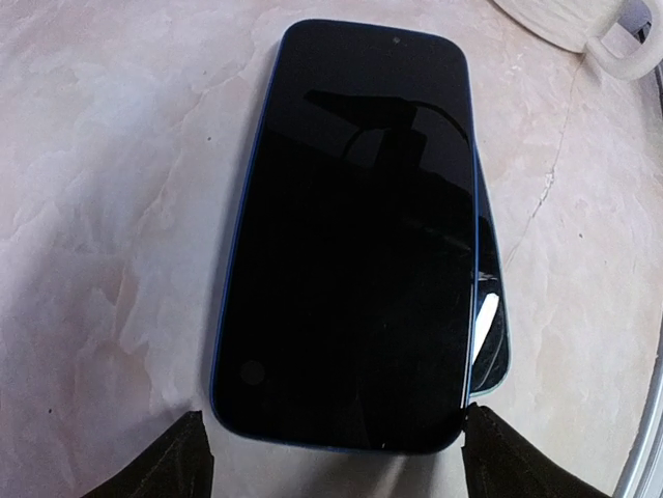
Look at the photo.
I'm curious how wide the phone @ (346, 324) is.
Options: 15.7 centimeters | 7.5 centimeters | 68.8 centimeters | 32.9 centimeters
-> 7.5 centimeters
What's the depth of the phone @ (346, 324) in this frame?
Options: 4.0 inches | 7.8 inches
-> 4.0 inches
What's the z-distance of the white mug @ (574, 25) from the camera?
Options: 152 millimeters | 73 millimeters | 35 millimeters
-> 152 millimeters
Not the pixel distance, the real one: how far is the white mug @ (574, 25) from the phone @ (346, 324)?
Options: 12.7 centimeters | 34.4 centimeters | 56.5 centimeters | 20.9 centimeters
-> 20.9 centimeters
